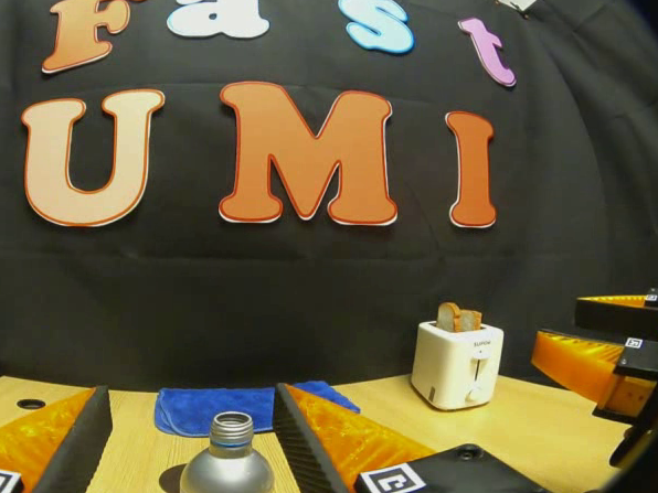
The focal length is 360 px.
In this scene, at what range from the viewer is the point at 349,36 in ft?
2.475

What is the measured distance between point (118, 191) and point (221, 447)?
55.3 centimetres

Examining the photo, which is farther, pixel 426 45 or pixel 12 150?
pixel 426 45

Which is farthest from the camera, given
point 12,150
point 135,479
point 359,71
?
point 359,71

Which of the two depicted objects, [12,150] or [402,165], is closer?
[12,150]

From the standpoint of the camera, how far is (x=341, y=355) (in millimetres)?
735

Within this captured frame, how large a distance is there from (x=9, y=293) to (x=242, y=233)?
49.3 centimetres

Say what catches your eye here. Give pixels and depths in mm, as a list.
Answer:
- white toaster (456, 363): 571 mm
- blue cloth (241, 399): 550 mm

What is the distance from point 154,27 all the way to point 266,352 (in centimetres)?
83.5

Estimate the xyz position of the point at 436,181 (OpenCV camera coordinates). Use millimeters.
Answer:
(259, -161, 785)

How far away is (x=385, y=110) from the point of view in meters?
0.760

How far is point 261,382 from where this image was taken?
0.669m

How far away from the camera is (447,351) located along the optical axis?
0.590 m

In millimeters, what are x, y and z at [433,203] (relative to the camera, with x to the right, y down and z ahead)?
(245, -105, 782)

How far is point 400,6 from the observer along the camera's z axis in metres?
0.839

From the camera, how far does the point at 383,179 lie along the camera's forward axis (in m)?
0.750

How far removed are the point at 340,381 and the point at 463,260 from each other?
0.396 metres

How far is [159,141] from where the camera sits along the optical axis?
0.580 metres
